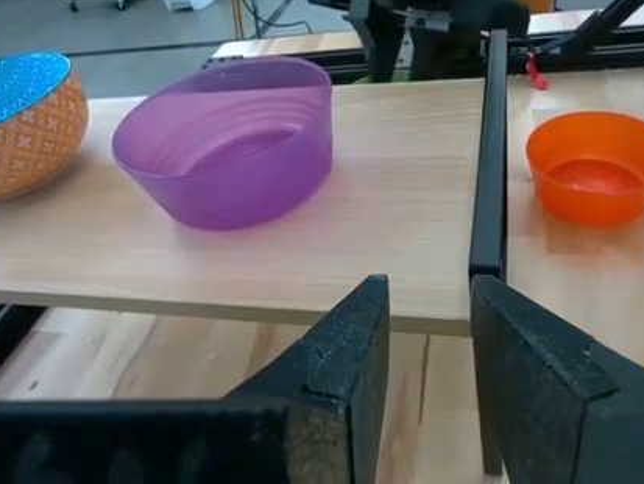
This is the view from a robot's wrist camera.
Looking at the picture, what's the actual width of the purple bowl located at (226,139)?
around 10.9 centimeters
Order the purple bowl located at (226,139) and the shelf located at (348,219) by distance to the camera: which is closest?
the shelf
